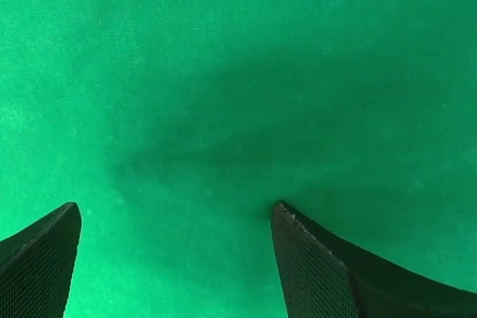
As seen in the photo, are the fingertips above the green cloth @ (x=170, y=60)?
No.
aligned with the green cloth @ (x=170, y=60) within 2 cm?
No.
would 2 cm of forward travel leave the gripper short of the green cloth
Yes.
